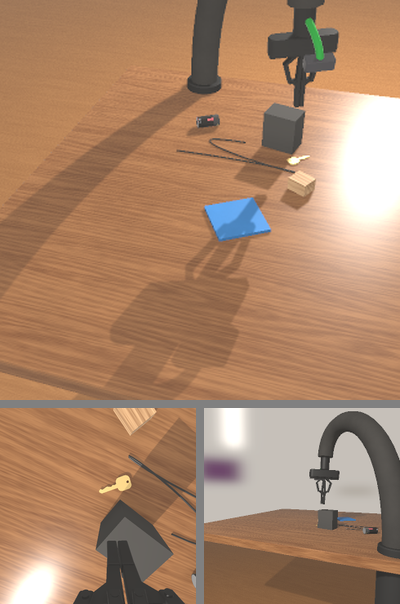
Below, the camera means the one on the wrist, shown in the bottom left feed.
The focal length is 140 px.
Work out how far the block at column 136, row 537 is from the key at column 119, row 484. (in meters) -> 0.093 m
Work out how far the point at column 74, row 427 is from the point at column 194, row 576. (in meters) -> 0.320 m
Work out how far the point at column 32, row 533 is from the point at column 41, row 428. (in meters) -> 0.174 m
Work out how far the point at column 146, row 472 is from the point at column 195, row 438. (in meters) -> 0.081 m
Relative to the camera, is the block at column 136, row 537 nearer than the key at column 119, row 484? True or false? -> true
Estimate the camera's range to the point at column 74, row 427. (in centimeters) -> 20.0 cm
